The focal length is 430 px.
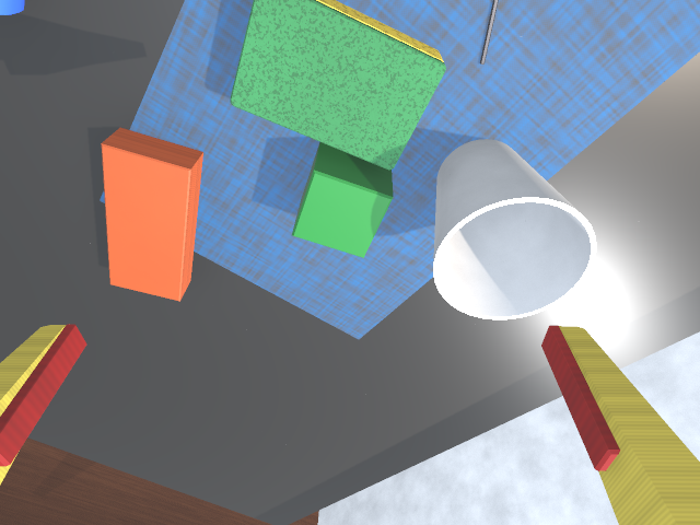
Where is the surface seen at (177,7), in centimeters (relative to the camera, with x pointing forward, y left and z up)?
(26.7, 10.7, 15.8)

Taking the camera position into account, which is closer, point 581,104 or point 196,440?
point 581,104

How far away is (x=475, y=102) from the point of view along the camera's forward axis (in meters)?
0.29

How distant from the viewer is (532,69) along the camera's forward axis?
0.28 meters

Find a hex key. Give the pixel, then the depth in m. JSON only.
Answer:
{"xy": [489, 32], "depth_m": 0.265}

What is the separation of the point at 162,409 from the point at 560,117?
1.797 ft

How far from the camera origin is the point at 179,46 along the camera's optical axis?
28.1cm

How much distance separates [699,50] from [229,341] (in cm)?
45.5

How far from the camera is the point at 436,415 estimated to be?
534 mm

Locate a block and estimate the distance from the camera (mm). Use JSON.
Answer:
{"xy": [342, 201], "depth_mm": 285}

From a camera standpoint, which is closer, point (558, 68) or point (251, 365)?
point (558, 68)

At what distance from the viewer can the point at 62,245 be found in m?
0.39

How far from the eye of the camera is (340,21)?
23.7cm

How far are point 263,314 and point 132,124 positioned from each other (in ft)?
0.68

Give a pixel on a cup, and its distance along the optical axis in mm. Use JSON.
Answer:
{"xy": [508, 240], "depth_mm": 315}

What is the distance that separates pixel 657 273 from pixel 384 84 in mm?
303

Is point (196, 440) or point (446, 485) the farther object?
point (446, 485)

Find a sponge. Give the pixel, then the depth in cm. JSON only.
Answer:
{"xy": [335, 77], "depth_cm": 25.5}

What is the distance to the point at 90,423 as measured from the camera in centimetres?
58.6

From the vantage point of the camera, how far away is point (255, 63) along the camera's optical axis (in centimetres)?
25.3

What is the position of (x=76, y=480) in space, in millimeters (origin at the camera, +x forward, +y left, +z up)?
(2201, 1398, -1113)
